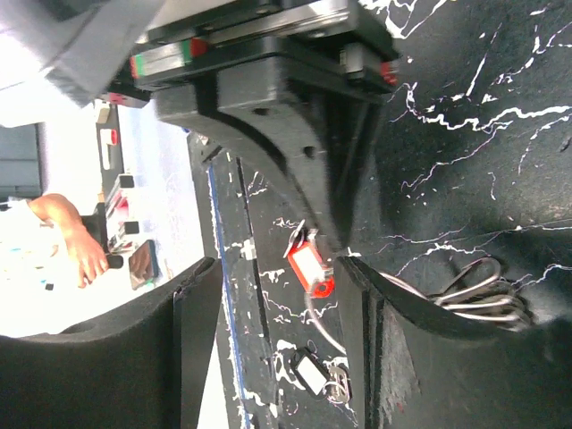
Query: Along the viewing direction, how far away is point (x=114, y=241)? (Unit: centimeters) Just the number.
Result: 90
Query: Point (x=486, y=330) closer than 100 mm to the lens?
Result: Yes.
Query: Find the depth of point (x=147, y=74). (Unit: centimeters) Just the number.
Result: 12
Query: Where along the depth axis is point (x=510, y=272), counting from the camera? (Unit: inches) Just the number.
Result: 6
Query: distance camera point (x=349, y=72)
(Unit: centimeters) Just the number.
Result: 12
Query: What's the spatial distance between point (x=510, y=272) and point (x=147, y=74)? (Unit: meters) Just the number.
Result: 0.17
